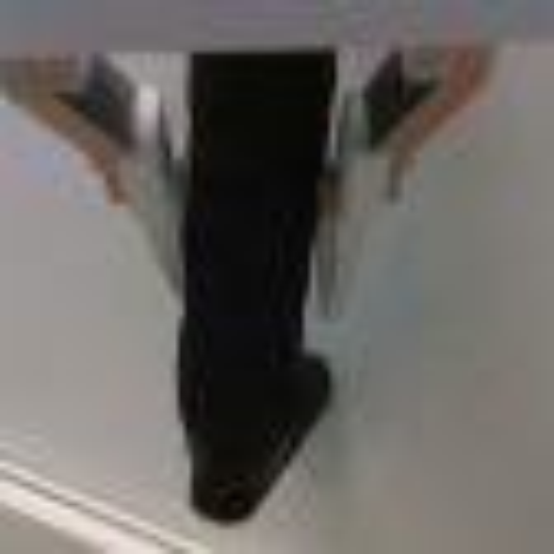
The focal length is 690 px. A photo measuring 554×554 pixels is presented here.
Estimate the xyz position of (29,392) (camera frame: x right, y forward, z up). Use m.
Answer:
(-0.146, 0.401, -0.066)

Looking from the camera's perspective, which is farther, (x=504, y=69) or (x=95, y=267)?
(x=95, y=267)

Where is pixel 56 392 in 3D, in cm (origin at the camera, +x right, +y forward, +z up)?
(-12.8, 39.4, -6.5)

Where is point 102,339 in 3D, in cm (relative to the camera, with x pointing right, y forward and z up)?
(-9.6, 36.7, -3.3)

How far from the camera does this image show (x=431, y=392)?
30.0cm

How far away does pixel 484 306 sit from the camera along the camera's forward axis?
10.95 inches

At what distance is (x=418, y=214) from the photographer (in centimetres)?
27.5

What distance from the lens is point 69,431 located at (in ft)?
1.318

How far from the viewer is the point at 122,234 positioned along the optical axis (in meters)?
0.338

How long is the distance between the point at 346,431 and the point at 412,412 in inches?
1.34

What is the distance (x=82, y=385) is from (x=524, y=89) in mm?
271

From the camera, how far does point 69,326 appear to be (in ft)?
1.221

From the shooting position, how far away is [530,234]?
262mm

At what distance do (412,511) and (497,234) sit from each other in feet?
0.460

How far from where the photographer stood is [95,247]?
1.138 feet

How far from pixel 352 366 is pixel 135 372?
0.124 meters

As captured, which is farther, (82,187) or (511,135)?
(82,187)

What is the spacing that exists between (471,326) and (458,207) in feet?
0.164

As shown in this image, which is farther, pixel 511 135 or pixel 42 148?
pixel 42 148

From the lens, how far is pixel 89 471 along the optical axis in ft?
1.339

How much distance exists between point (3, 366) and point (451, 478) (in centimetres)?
25.5
